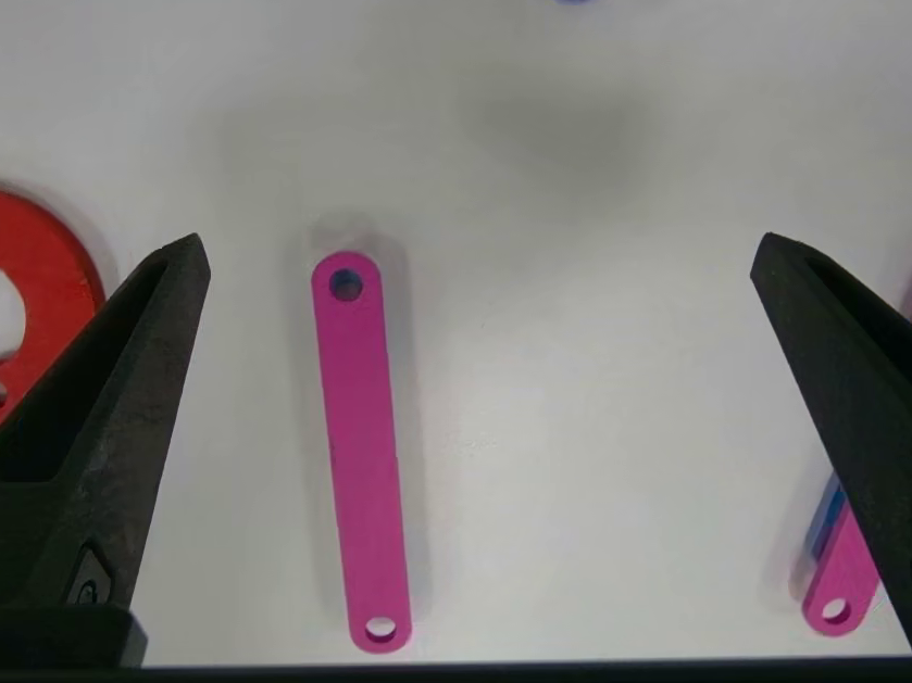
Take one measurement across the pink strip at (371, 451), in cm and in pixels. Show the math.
Physical size ≈ 1.9 cm
Opposite edges: (331, 455), (395, 449)
Size in the image = sqrt((395 - 331)^2 + (455 - 449)^2) = 64 px
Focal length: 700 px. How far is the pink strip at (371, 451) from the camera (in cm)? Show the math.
Distance = focal length * physical size / size in the image = 700 * 1.9 / 64 = 20.8 cm
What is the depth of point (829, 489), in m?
0.23
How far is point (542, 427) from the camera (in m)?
0.22
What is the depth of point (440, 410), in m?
0.22
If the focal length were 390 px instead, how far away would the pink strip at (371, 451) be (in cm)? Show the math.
Distance = focal length * physical size / size in the image = 390 * 1.9 / 64 = 11.6 cm
